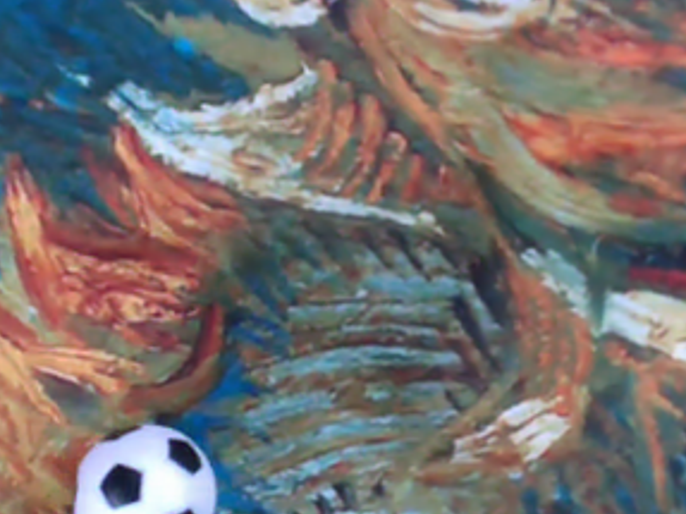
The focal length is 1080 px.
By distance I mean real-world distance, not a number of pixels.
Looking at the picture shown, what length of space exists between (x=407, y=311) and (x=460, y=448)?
0.137 feet

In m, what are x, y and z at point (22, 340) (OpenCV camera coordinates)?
(-0.083, 0.022, 0.274)

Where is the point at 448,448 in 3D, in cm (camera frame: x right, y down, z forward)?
(2.9, 5.3, 30.1)

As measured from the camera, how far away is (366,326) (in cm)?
29.4

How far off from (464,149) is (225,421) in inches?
3.81

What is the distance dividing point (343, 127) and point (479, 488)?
10.7cm

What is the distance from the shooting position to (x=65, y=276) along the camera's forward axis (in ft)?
0.90

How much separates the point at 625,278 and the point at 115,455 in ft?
0.49

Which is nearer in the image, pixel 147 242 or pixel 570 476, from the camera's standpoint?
pixel 147 242

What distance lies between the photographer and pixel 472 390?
301 millimetres

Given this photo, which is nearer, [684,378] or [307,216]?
[307,216]

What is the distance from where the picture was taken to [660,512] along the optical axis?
0.31m

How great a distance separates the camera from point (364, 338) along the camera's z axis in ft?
0.96

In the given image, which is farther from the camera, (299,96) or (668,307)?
(668,307)

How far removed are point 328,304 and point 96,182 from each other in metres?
0.07

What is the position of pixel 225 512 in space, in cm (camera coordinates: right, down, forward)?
(-3.2, 6.9, 28.9)

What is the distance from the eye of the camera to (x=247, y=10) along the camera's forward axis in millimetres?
281

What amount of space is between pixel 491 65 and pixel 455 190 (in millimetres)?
34

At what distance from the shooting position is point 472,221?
295 mm

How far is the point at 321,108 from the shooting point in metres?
0.29

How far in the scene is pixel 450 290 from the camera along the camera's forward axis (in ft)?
0.97
